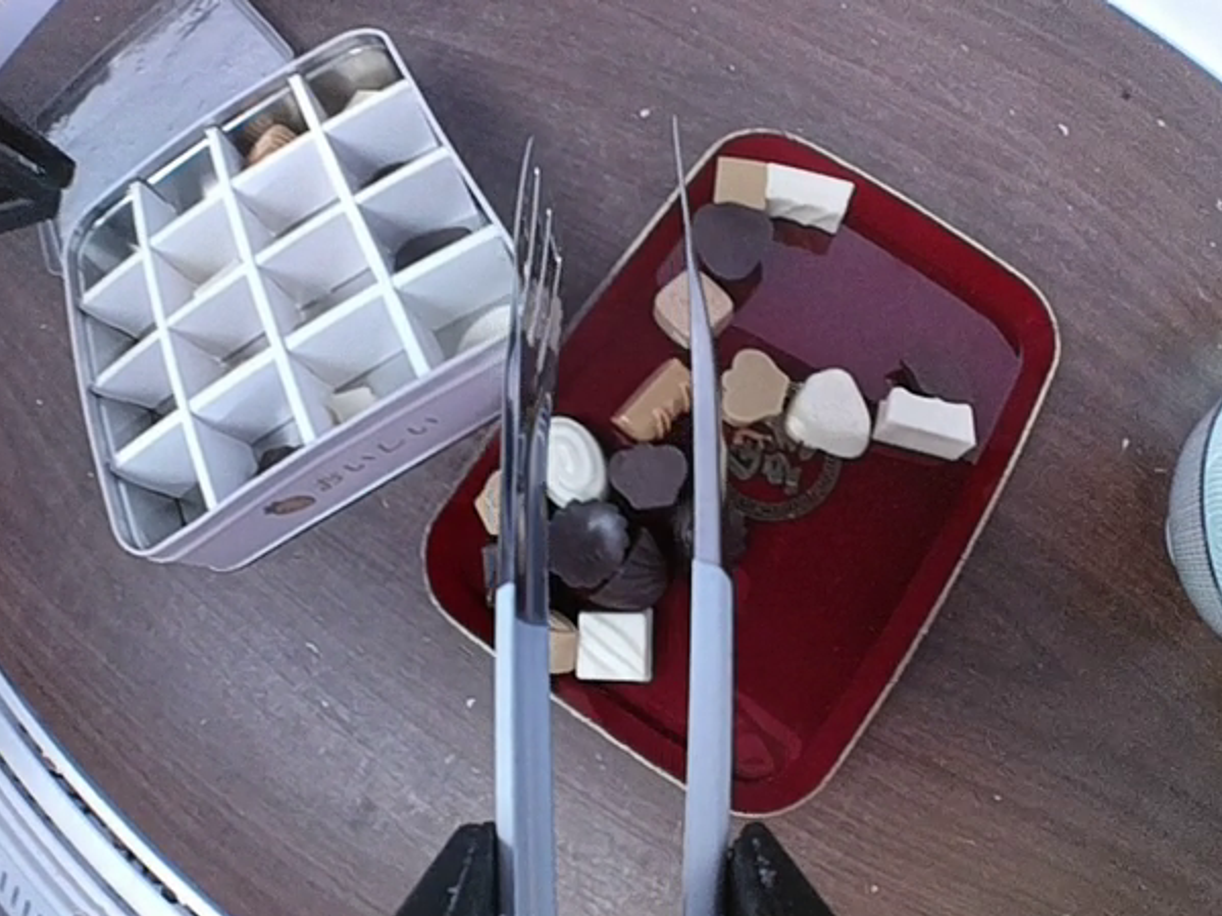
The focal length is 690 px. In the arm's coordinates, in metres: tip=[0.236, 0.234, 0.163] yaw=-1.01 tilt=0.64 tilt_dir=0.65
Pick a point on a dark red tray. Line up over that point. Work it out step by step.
Dark red tray: at (959, 551)
Spot straight below the gripper: (641, 734)
Gap right in the image ≈ 0.117 m
Gap up in the image ≈ 0.058 m
Image right, in the arm's axes = (cos(yaw), sin(yaw)) = (cos(-1.01), sin(-1.01)) = (0.532, -0.847)
Image up, in the arm's axes = (-sin(yaw), cos(yaw)) = (0.847, 0.532)
Move = gap right × image right + gap up × image up = 0.117 × (0.532, -0.847) + 0.058 × (0.847, 0.532) = (0.111, -0.068) m
Goal = tip + move = (0.236, 0.234) + (0.111, -0.068) = (0.347, 0.166) m
Distance to move = √(0.111² + (-0.068)²) = 0.130 m
Already lined up (within 0.02 m)? 0.130 ≥ 0.02, so no
